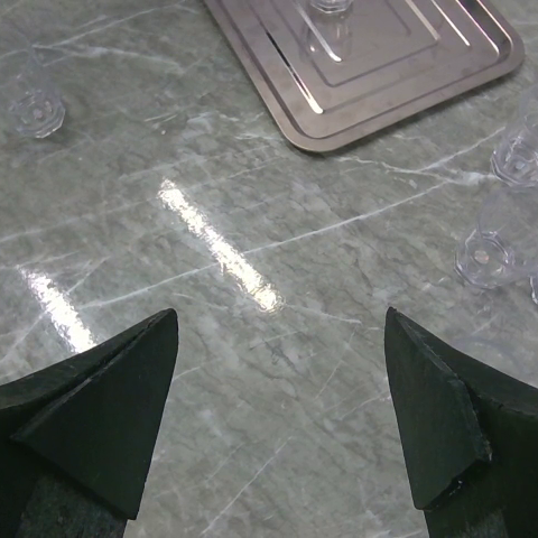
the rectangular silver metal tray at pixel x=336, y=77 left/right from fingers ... 4.4 cm right
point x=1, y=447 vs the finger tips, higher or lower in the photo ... lower
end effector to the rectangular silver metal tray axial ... 33.1 cm
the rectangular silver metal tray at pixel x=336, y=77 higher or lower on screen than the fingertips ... higher
